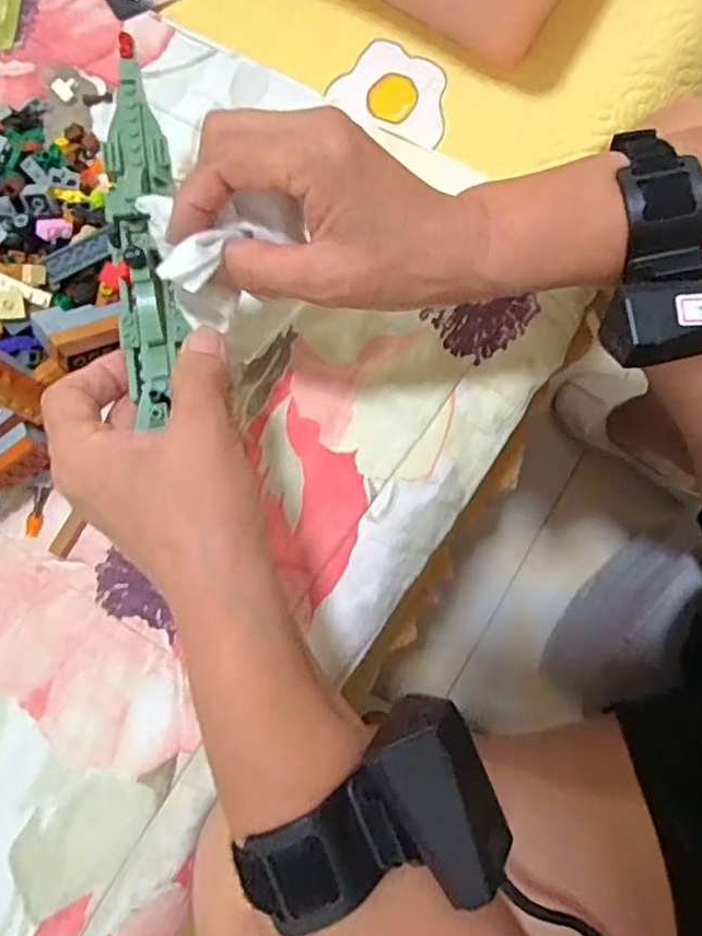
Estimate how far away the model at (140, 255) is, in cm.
29.9
